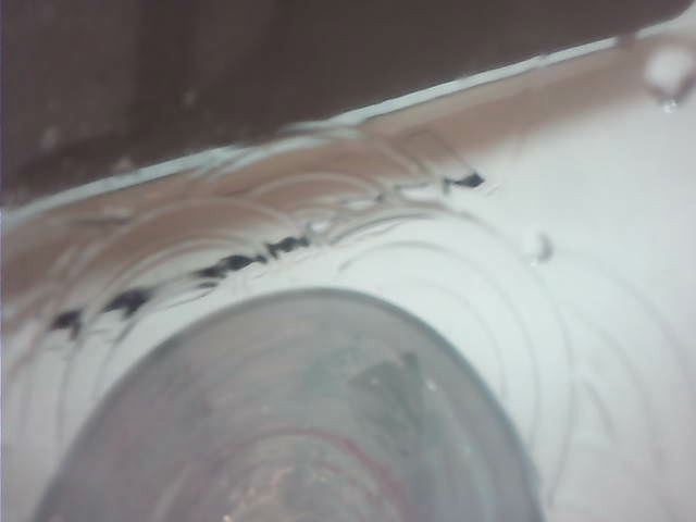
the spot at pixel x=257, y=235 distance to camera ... 401 millimeters
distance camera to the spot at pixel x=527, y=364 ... 309 millimeters
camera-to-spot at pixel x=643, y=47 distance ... 606 millimeters
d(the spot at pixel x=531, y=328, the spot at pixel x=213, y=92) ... 301 millimeters
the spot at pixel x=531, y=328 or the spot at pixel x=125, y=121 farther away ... The spot at pixel x=125, y=121
